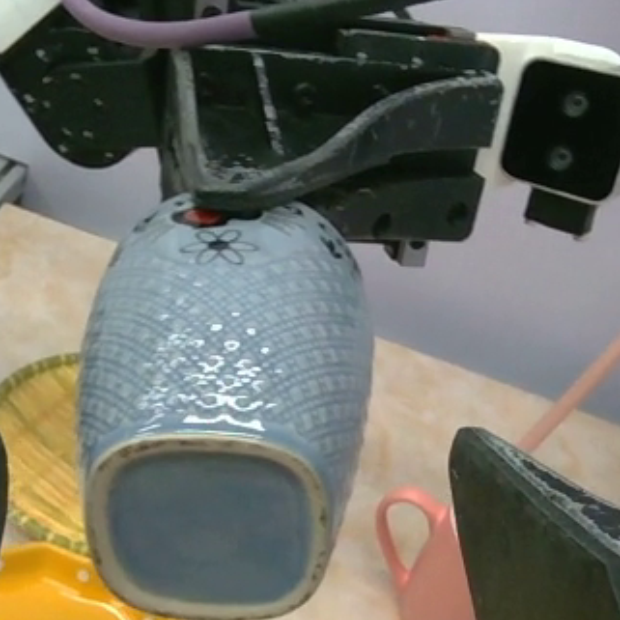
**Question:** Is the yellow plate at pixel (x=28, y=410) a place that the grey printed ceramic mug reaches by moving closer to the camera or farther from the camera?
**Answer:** Farther

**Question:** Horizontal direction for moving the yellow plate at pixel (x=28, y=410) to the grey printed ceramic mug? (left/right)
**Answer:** Right

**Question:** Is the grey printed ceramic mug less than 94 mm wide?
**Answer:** Yes

